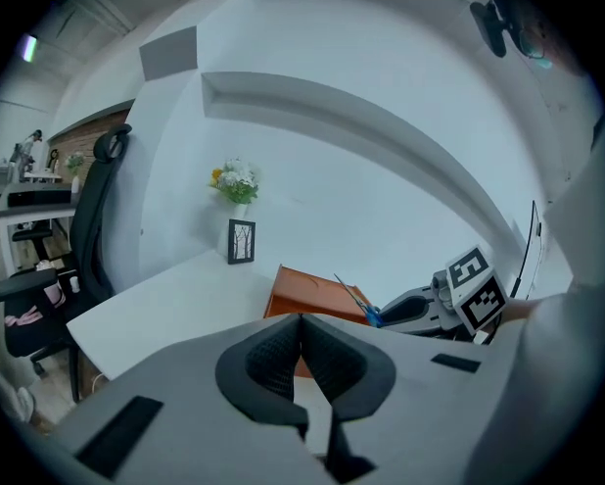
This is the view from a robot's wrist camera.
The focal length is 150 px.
Report the depth value at the point at <338, 335>.
1: 0.107 m
2: 0.074 m
3: 0.050 m
4: 0.157 m
2
Estimate the camera's range to the point at <288, 218>.
1: 0.699 m
2: 0.393 m
1
How much further away from here is the point at <336, 145> than the point at <206, 268>?
1: 0.225 m
2: 0.138 m
3: 0.368 m
1
